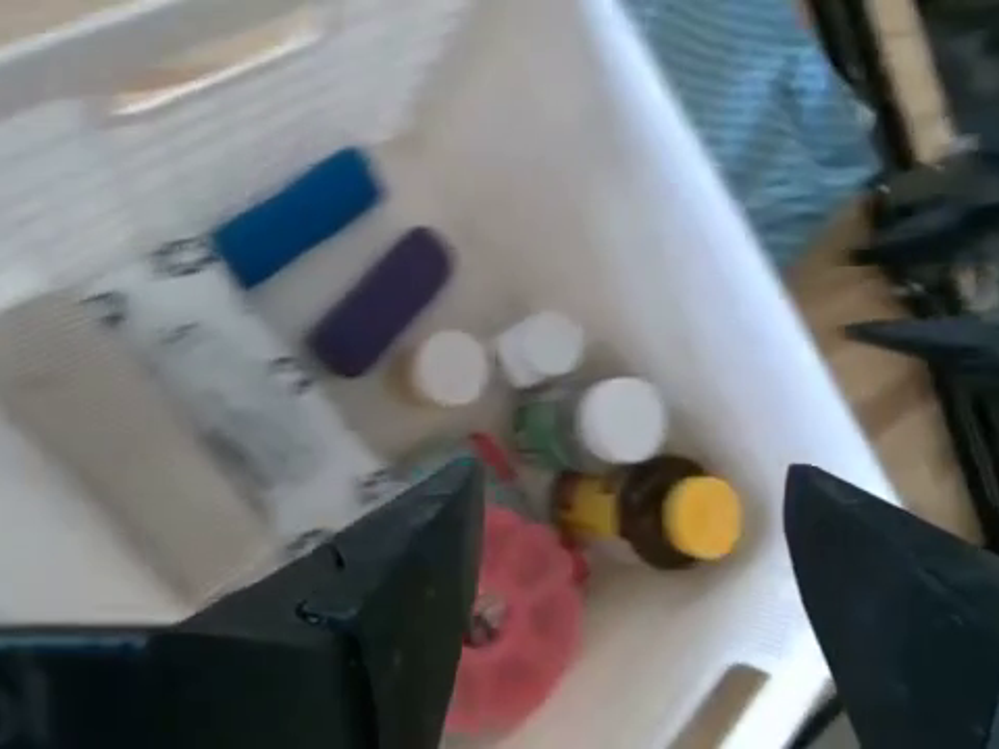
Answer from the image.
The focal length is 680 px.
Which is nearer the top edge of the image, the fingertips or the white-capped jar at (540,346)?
The white-capped jar at (540,346)
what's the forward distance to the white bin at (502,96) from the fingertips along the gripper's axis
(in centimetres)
30.0 centimeters
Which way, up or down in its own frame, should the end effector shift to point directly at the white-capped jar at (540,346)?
Down
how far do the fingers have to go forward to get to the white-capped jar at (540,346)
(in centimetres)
31.0 centimeters
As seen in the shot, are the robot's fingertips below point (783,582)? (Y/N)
N
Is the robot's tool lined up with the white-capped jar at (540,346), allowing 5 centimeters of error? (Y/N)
N
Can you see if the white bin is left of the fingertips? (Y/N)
Y
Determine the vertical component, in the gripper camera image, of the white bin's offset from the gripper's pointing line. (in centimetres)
Up: 7.6 centimeters
